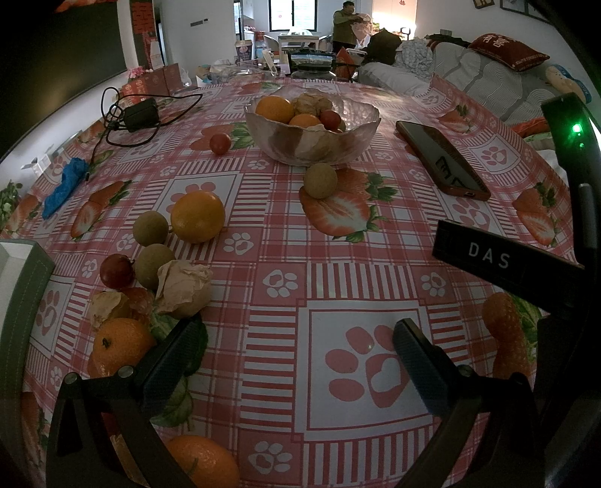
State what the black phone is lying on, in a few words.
A patterned tablecloth
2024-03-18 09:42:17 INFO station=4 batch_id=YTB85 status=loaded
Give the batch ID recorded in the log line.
YTB85
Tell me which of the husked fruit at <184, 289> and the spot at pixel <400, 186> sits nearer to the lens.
the husked fruit at <184, 289>
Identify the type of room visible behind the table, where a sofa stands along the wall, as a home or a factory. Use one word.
Home
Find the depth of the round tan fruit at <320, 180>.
6.1 inches
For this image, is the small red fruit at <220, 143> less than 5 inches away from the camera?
no
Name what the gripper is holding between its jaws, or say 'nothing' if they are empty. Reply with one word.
Nothing
